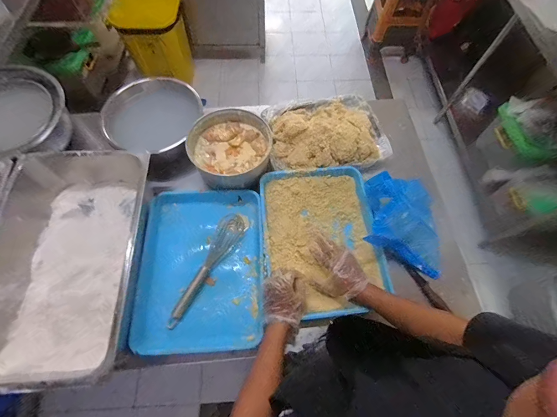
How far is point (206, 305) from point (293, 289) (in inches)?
8.83

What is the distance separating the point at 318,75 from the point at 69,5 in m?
1.572

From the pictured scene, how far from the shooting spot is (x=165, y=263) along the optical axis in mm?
746

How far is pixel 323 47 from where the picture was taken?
2.248 metres

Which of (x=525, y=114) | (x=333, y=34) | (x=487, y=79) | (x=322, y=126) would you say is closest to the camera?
(x=322, y=126)

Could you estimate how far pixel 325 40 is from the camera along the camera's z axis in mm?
2291

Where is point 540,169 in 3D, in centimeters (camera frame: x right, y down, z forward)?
(131.7, -19.6, 140.9)

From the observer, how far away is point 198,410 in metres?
1.236

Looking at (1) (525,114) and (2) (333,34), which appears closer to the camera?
(1) (525,114)

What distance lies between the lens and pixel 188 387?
1.279 meters

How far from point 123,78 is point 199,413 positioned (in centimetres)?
198.6

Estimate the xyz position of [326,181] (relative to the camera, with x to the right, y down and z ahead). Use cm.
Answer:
(14.4, -8.0, 83.8)

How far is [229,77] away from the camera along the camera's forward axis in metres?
2.083

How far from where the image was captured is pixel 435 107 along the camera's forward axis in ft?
6.773

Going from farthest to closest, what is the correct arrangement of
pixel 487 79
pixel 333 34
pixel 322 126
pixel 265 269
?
pixel 333 34
pixel 487 79
pixel 322 126
pixel 265 269

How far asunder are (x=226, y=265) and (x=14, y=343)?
1.595 ft

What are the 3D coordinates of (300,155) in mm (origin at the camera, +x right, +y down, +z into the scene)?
(65, -159, 831)

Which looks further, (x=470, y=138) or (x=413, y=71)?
(x=413, y=71)

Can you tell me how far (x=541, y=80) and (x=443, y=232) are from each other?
1221mm

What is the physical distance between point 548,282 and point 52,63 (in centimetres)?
262.2

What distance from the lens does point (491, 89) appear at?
1.685m

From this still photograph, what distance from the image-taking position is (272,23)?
240.5 centimetres

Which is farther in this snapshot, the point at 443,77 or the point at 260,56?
the point at 260,56
